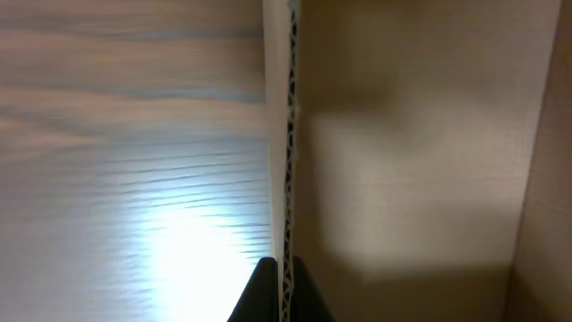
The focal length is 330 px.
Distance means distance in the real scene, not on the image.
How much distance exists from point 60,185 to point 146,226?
46mm

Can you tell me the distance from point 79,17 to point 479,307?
26.0cm

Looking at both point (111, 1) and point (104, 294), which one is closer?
point (111, 1)

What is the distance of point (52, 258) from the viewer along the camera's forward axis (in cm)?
17.1

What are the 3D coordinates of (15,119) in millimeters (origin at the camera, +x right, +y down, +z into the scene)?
(-128, -20, 152)

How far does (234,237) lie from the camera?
0.575 ft

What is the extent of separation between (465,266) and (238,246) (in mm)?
129

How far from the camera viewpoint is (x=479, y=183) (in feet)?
0.58

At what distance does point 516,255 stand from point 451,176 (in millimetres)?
63

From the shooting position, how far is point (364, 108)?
0.532 feet

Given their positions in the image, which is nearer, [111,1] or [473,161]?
[111,1]

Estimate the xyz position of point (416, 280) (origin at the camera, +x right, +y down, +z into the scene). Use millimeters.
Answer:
(74, 68, 188)

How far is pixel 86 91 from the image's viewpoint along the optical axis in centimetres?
15.1

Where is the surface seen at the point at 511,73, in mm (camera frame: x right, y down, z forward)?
(111, -43, 163)

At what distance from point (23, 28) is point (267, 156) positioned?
0.12 meters

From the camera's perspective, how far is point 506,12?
0.16 m

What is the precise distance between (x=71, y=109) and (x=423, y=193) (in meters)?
0.18

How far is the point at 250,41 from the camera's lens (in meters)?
0.15

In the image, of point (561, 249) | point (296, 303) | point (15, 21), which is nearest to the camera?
point (296, 303)

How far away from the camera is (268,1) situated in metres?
0.15

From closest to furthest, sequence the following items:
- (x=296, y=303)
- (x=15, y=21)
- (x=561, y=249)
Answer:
(x=296, y=303)
(x=15, y=21)
(x=561, y=249)

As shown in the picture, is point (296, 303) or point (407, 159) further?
point (407, 159)

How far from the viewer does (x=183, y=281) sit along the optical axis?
0.18 m
